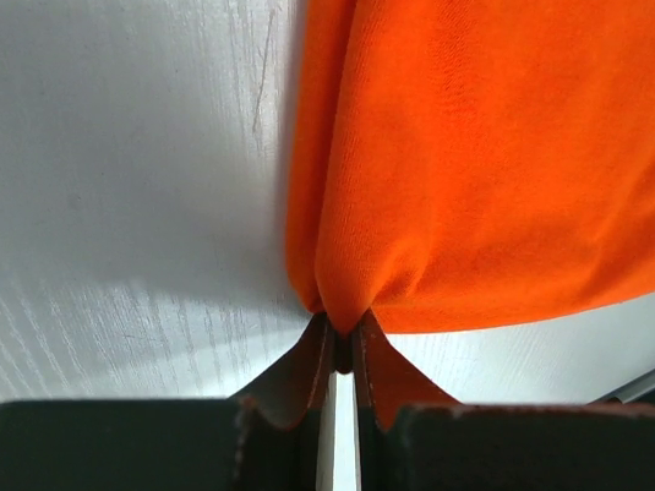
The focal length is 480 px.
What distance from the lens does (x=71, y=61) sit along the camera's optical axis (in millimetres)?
84

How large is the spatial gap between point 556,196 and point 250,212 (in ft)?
0.31

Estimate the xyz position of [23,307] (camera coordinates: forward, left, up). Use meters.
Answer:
(0.107, 0.067, -0.014)

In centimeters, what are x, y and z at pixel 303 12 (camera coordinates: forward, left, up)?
(9.5, 0.5, 4.5)

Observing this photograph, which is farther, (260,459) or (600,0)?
(600,0)

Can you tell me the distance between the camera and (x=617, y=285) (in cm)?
17.9

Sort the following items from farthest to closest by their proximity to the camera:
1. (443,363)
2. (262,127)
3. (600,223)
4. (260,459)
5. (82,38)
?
(443,363), (600,223), (262,127), (82,38), (260,459)

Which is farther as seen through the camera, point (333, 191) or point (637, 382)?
point (637, 382)

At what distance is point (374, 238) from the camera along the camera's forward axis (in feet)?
0.39

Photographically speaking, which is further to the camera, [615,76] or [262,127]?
[615,76]

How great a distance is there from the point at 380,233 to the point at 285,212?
0.95 inches

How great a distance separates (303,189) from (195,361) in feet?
0.20

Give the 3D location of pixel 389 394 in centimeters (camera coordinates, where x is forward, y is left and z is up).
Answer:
(7.8, -1.0, -2.5)

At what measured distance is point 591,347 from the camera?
270 mm

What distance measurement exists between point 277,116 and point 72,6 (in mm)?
41

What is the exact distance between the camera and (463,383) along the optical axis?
0.23 metres

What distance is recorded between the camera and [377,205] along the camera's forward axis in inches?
4.59

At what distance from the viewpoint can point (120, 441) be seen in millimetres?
32

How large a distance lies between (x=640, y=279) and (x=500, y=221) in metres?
0.09

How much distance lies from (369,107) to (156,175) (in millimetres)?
48

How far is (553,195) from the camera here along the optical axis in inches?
5.80

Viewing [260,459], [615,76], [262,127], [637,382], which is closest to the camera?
[260,459]

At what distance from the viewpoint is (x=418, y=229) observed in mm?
126
